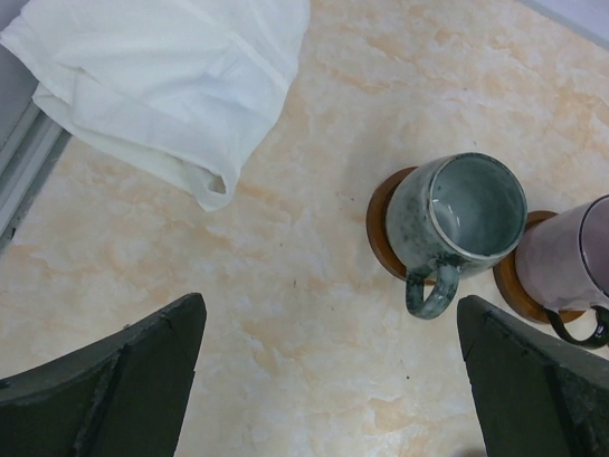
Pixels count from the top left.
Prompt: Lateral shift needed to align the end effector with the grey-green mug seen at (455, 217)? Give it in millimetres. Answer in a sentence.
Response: To line the gripper up with the grey-green mug seen at (455, 217), it needs to move 110mm right.

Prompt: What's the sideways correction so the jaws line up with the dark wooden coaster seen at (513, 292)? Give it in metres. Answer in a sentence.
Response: With respect to the gripper tips, the lateral displacement of the dark wooden coaster seen at (513, 292) is 0.17m right.

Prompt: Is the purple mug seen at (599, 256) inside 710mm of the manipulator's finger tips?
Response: yep

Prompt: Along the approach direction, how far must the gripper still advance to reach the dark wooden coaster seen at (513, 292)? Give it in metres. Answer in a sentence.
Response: To be level with the dark wooden coaster seen at (513, 292), the gripper must still advance 0.15m.

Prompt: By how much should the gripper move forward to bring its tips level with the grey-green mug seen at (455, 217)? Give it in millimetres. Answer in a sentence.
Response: The forward offset of the grey-green mug seen at (455, 217) from the gripper's fingertips along the gripper's pointing direction is 193mm.

